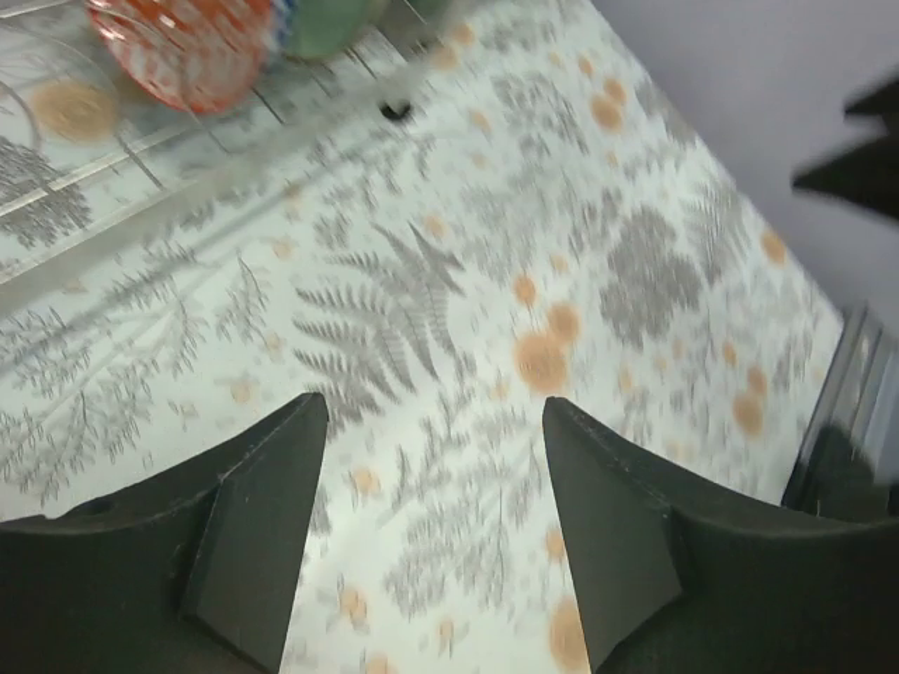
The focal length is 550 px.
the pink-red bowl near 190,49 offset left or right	left: 12 cm
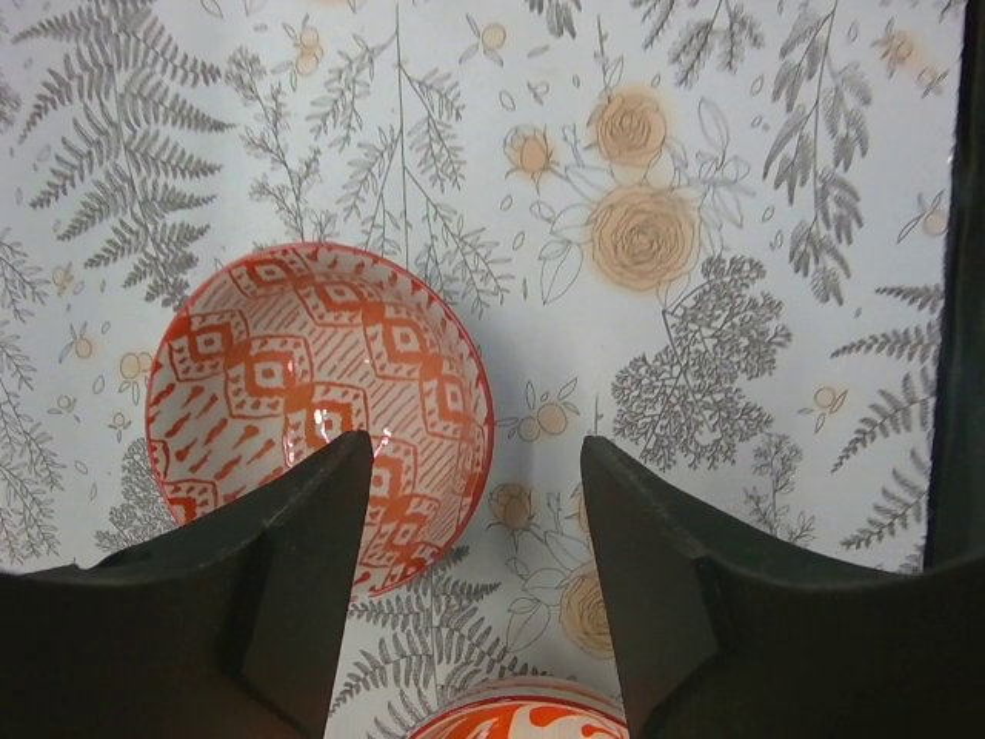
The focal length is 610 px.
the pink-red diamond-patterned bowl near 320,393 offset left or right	left: 6 cm
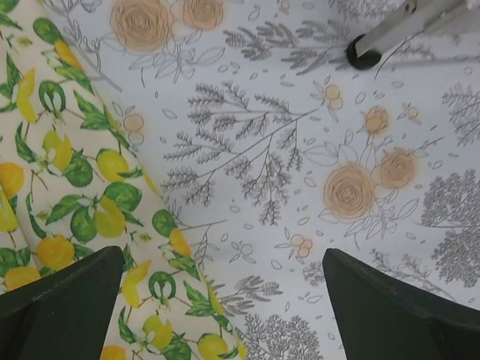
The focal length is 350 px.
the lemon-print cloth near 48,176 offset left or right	left: 11 cm
